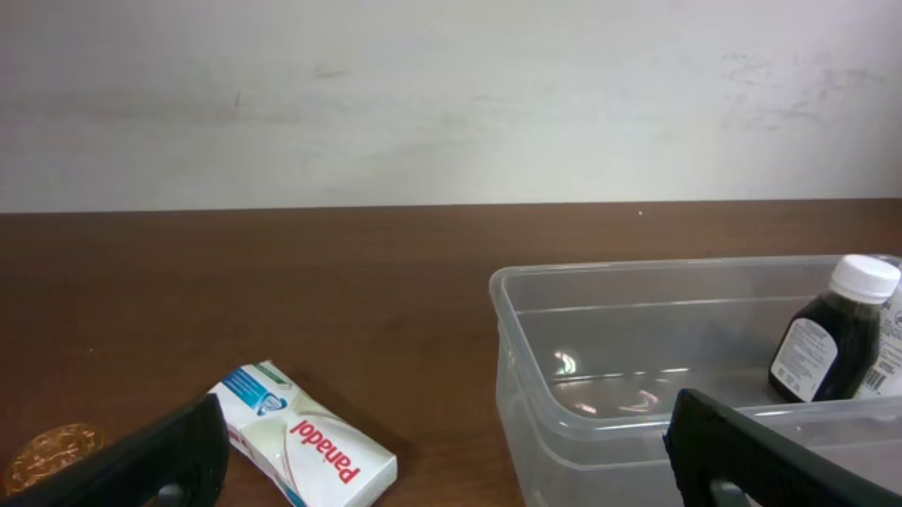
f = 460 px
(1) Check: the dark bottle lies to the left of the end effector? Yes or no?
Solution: no
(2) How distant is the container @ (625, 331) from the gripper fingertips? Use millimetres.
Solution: 264 millimeters
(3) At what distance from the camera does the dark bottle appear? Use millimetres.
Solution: 301 millimeters
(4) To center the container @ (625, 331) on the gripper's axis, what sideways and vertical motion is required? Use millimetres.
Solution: right: 124 millimeters, then down: 122 millimeters
